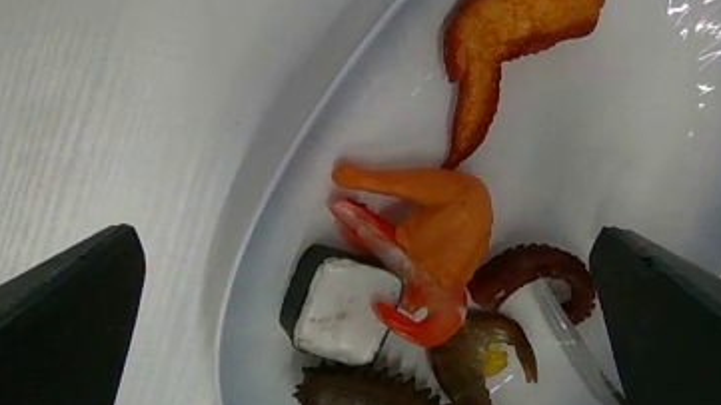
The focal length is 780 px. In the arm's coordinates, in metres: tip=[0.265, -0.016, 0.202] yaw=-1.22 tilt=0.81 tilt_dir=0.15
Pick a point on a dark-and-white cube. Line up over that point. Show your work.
Dark-and-white cube: pixel (340, 308)
Where the gripper would land: (288, 165)
Offset right in the picture ≈ 0.021 m
Offset up in the picture ≈ -0.057 m
Picture right, in the arm's axes = (cos(yaw), sin(yaw)) = (cos(-1.22), sin(-1.22)) = (0.344, -0.939)
Picture up, in the arm's axes = (-sin(yaw), cos(yaw)) = (0.939, 0.344)
Move = offset right * picture right + offset up * picture up = 0.021 * (0.344, -0.939) + (-0.057) * (0.939, 0.344) = (-0.046, -0.039) m
Goal = tip + move = (0.265, -0.016) + (-0.046, -0.039) = (0.219, -0.055) m
Distance to move = sqrt((-0.046)^2 + (-0.039)^2) = 0.060 m
Already lined up (within 0.02 m)? 0.060 >= 0.02, so no
